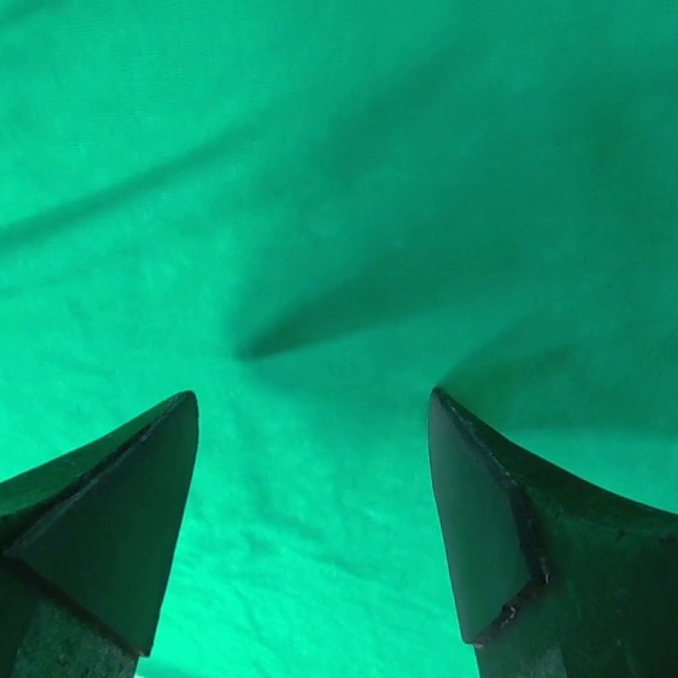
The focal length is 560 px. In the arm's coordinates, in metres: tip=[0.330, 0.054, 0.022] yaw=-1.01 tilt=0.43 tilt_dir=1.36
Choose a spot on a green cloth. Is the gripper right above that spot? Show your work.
Green cloth: at (301, 212)
Where the gripper would land: (324, 380)
Error right in the image ~ -0.004 m
Error up in the image ~ 0.050 m
Image right, in the arm's axes = (cos(yaw), sin(yaw)) = (cos(-1.01), sin(-1.01)) = (0.532, -0.847)
Image up, in the arm's axes = (-sin(yaw), cos(yaw)) = (0.847, 0.532)
Move = error right * image right + error up * image up = -0.004 * (0.532, -0.847) + 0.050 * (0.847, 0.532) = (0.040, 0.030) m
Target = tip + move = (0.330, 0.054) + (0.040, 0.030) = (0.370, 0.084) m
Length of the move = sqrt(0.040**2 + 0.030**2) = 0.050 m
Lined up (within 0.02 m)? 0.050 >= 0.02, so no
